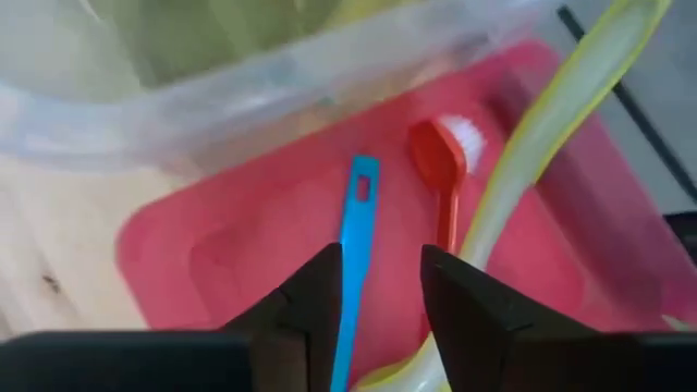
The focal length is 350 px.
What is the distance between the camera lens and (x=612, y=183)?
214mm

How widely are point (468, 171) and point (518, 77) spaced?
67 mm

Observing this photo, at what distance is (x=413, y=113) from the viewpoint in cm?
21.9

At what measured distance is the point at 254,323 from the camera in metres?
0.060

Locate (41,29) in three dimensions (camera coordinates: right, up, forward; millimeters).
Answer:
(-177, 97, 204)

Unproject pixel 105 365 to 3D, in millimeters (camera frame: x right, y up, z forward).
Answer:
(-25, -17, 36)

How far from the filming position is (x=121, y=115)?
0.108 meters

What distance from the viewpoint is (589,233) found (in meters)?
0.239

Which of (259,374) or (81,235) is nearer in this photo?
(259,374)

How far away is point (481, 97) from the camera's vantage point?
245 mm

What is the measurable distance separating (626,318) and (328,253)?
0.813 feet

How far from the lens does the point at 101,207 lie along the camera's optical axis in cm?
19.4

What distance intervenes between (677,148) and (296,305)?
1.980 m

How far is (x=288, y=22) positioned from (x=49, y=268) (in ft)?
0.663

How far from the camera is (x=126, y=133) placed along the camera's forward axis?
10.8 cm

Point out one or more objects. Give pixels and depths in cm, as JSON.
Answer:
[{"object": "blue brush", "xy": [354, 256], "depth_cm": 20.8}]

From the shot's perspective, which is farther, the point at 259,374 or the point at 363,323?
the point at 363,323

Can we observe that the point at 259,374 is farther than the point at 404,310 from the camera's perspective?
No
